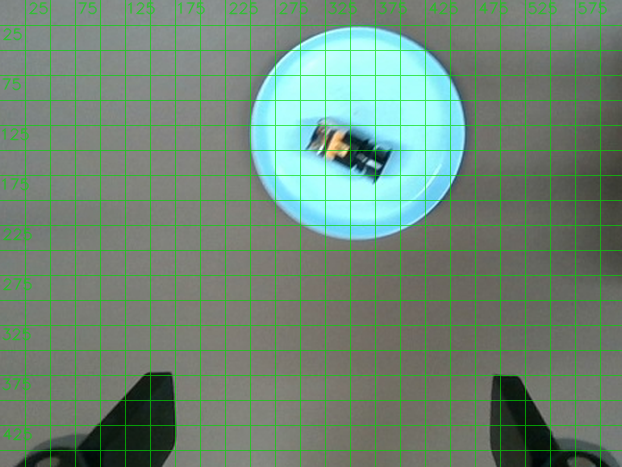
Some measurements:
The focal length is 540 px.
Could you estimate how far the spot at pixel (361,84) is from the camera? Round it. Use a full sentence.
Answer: The camera depth at the spot at pixel (361,84) is 46 centimetres.
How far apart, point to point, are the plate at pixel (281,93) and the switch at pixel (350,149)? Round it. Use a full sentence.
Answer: The plate at pixel (281,93) and the switch at pixel (350,149) sit about 8 centimetres from each other.
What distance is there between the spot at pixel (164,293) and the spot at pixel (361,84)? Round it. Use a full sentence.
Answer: The real-world distance between the spot at pixel (164,293) and the spot at pixel (361,84) is approximately 28 centimetres.
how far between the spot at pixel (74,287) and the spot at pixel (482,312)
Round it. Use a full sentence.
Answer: The Euclidean distance from the spot at pixel (74,287) to the spot at pixel (482,312) measures 41 centimetres.
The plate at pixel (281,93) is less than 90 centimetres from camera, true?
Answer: yes
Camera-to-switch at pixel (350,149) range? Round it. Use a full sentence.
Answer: Judging by eye, the switch at pixel (350,149) is 45 centimetres from the camera.
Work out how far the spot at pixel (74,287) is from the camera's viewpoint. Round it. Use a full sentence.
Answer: Measured from the camera, the spot at pixel (74,287) is 56 centimetres away.
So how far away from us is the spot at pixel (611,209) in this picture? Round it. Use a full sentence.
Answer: The camera is separated from the spot at pixel (611,209) by 48 centimetres.
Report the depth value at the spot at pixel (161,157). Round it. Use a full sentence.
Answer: Measured from the camera, the spot at pixel (161,157) is 51 centimetres away.
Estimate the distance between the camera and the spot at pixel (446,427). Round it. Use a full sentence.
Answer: The distance from the camera to the spot at pixel (446,427) is 58 centimetres.
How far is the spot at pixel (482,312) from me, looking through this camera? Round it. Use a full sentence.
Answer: The photo places the spot at pixel (482,312) at a depth of 53 centimetres.
